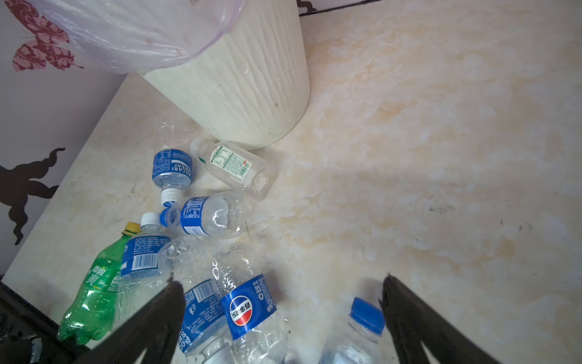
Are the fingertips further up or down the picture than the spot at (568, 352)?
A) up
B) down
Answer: A)
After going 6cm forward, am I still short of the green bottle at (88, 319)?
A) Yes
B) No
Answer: A)
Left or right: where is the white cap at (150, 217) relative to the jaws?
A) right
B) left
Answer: B)
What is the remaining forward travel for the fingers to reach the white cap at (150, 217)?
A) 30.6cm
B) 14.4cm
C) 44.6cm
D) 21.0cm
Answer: D)
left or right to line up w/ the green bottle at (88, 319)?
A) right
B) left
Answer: B)
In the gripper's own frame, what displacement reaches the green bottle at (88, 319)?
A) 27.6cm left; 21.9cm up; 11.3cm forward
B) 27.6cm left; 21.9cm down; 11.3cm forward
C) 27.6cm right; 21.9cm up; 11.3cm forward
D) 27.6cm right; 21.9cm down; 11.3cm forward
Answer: B)
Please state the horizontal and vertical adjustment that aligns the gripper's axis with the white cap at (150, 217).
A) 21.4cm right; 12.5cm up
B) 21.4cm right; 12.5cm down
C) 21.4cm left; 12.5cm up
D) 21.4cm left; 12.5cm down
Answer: D)
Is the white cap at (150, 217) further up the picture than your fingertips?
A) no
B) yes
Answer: B)
